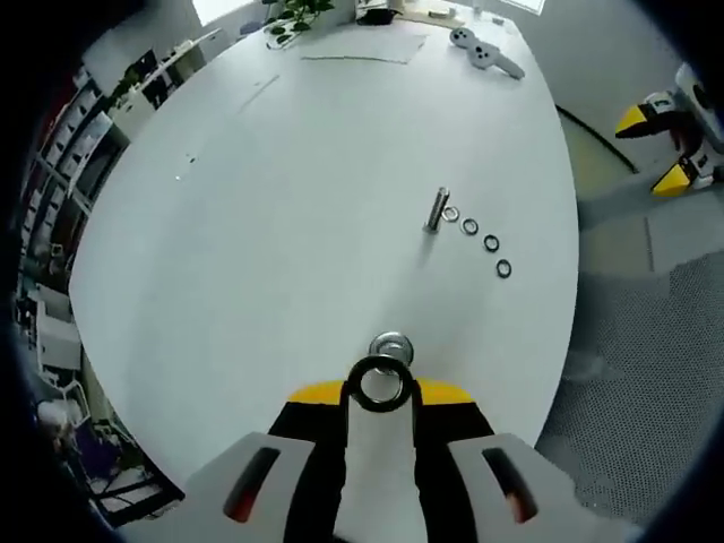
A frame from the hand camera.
I'm checking: the spot at x=371, y=86 further than 170 mm from the camera? Return a boolean.
Answer: True
I'm checking: the spot at x=544, y=166 further than 100 mm from the camera? Return a boolean.
Answer: True
I'm checking: the spot at x=190, y=320 further than 400 mm from the camera? Return a boolean.
Answer: False
I'm checking: the spot at x=444, y=304 further than 500 mm from the camera? Return a boolean.
Answer: False
I'm checking: the spot at x=413, y=316 further than 80 mm from the camera? Return a boolean.
Answer: True
I'm checking: the spot at x=330, y=197 further than 410 mm from the camera? Return a boolean.
Answer: False
I'd like to know the distance between the spot at x=190, y=320 and the spot at x=444, y=304. In mm, please.
Answer: 279 mm.
Can you tell how far the spot at x=360, y=137 is from the camera? In mm, please.
Answer: 267 mm.
